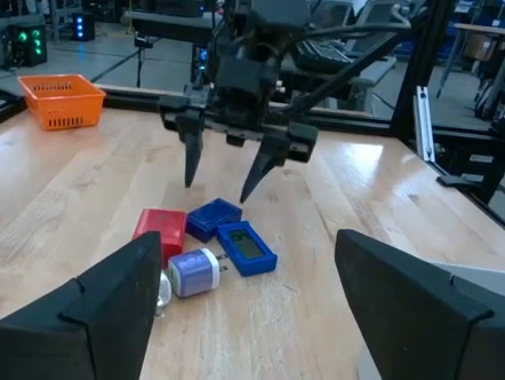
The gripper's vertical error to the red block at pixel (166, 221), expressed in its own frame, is 10.5 cm down.
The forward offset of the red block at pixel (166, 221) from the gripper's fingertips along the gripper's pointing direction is 22.3 cm.
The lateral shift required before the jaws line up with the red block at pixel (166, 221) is 5.6 cm to the left.
